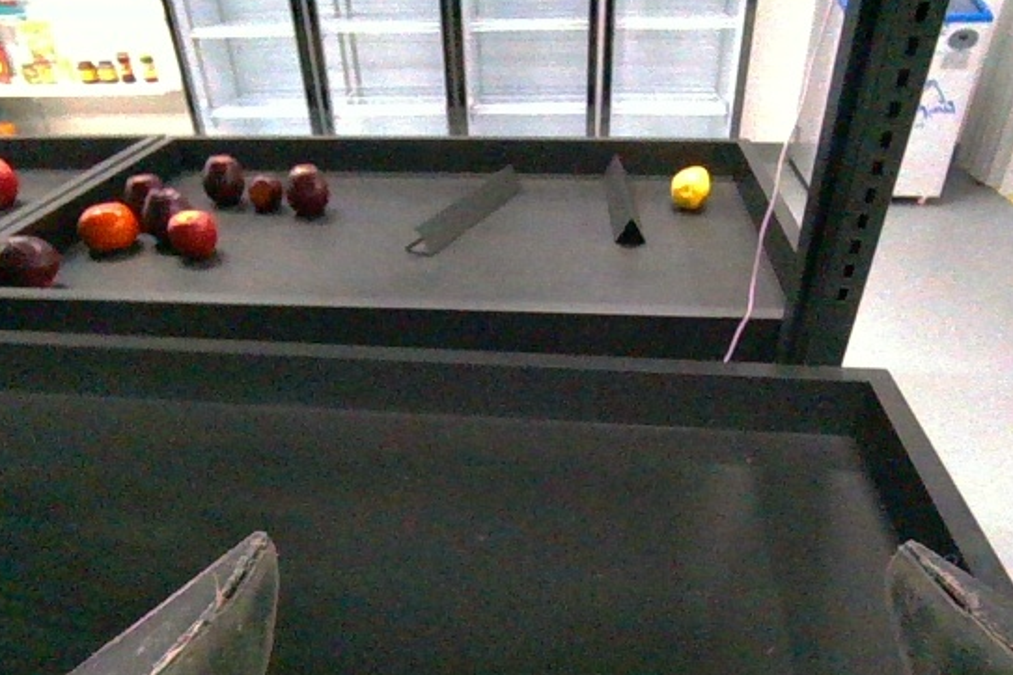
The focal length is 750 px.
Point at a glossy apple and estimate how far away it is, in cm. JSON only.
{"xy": [191, 230], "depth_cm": 117.0}
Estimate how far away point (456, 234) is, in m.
1.246
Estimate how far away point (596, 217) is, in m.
1.306
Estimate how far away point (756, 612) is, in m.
0.599
